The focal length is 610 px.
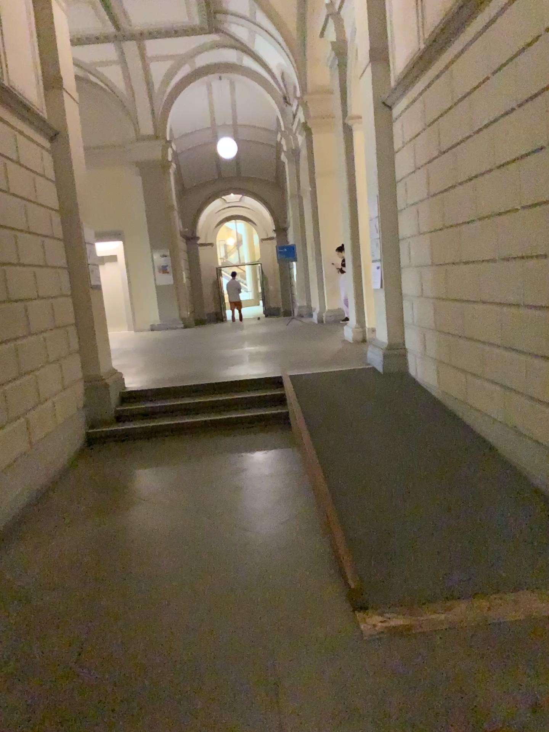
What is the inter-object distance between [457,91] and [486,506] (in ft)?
9.39

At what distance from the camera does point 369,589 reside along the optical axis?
9.11 ft

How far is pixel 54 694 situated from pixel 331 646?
108 centimetres

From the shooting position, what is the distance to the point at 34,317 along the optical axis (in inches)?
190

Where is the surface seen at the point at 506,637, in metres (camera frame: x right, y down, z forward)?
(0.90, 1.07, 2.39)

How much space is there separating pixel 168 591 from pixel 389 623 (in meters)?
1.09

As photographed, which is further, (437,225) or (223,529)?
(437,225)

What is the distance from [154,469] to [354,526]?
7.12 ft

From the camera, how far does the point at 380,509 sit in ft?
11.5

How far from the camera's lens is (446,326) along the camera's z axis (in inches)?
196

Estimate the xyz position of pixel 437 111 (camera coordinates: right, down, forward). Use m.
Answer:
(1.27, -1.98, 4.78)

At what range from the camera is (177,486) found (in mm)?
4512

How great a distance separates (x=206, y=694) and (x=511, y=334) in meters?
2.72

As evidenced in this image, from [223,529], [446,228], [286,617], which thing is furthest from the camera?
[446,228]

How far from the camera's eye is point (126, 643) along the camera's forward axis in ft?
8.44

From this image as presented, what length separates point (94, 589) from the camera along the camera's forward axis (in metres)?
3.07

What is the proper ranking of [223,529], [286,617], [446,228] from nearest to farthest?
[286,617] → [223,529] → [446,228]

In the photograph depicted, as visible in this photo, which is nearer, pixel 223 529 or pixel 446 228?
pixel 223 529

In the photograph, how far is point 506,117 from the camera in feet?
11.7

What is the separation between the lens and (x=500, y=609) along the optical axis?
256 centimetres

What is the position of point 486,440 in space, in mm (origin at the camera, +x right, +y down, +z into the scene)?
(1502, 546, 4340)

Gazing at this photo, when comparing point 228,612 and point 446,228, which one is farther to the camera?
point 446,228

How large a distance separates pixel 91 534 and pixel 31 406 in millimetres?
1362
